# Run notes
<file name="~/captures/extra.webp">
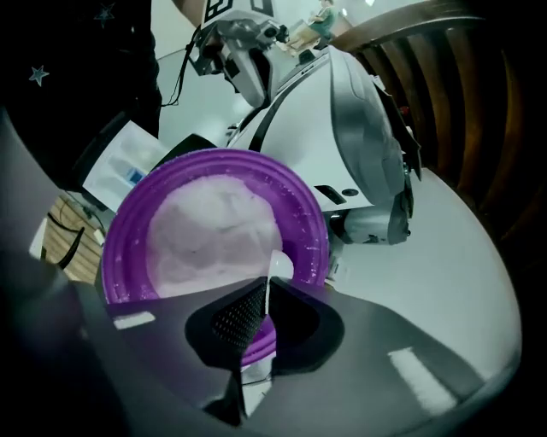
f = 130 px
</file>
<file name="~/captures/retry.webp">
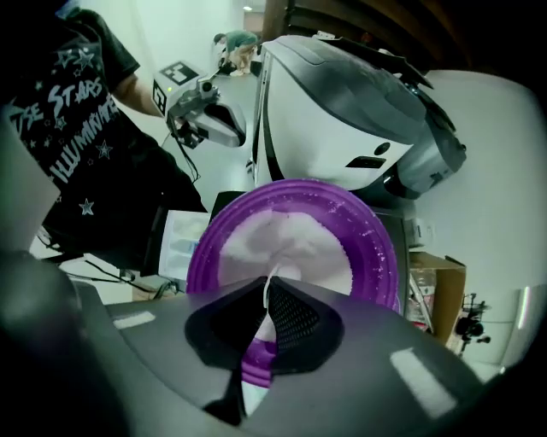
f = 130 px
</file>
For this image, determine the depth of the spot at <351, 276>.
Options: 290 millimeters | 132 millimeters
132 millimeters
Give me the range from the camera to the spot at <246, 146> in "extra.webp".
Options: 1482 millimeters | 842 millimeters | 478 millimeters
478 millimeters
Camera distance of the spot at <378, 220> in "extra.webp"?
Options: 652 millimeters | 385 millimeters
652 millimeters
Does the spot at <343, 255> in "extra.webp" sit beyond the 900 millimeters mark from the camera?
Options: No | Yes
Yes
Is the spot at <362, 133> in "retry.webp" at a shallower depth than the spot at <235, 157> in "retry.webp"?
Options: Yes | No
Yes
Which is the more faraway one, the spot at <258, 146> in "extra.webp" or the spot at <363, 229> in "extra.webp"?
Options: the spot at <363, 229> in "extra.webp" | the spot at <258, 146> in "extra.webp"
the spot at <363, 229> in "extra.webp"
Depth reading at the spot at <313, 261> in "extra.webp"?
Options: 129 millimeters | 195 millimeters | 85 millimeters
129 millimeters
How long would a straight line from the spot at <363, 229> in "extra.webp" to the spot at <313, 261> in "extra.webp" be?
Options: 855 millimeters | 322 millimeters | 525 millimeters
855 millimeters
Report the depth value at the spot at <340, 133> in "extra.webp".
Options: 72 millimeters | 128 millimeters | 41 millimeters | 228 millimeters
228 millimeters
